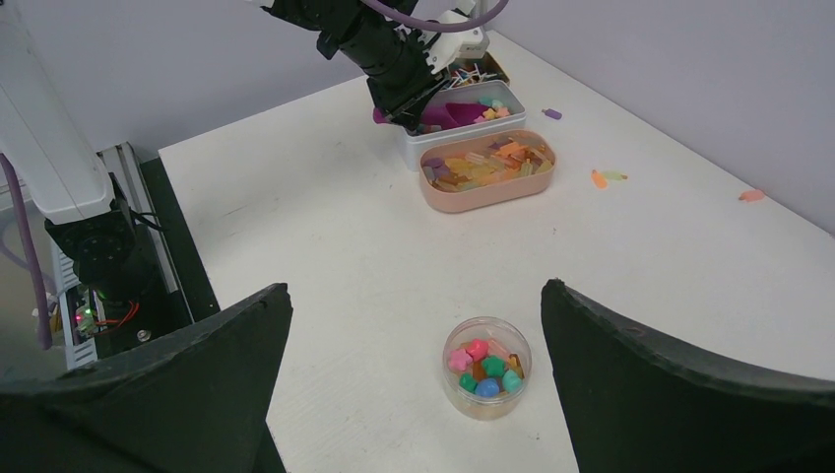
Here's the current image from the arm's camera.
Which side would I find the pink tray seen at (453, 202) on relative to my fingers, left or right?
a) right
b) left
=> a
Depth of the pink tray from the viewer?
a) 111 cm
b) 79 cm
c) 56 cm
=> c
